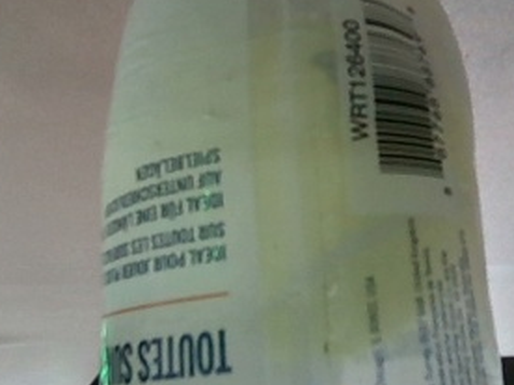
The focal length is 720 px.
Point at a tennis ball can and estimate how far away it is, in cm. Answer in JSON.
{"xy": [293, 292], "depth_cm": 10.8}
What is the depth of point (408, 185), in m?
0.12
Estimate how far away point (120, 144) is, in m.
0.12
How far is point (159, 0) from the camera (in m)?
0.13
